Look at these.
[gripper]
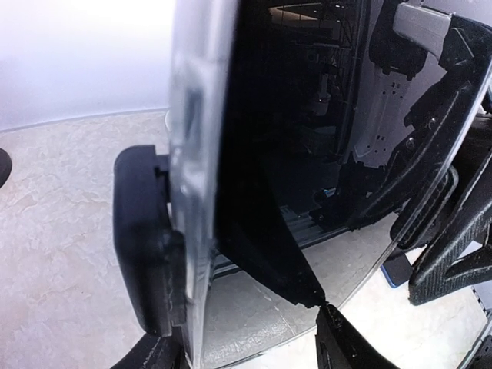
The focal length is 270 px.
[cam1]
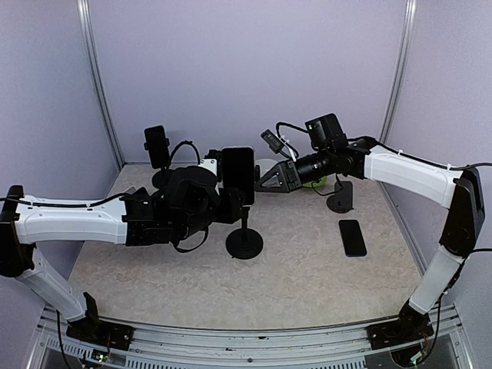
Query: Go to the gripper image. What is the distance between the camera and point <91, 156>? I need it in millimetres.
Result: 415
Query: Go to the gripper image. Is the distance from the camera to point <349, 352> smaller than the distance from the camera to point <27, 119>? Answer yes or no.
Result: yes
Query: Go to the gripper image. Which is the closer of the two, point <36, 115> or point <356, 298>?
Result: point <356, 298>
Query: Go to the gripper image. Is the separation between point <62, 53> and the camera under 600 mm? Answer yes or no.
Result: yes
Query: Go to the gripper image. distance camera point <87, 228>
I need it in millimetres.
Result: 333
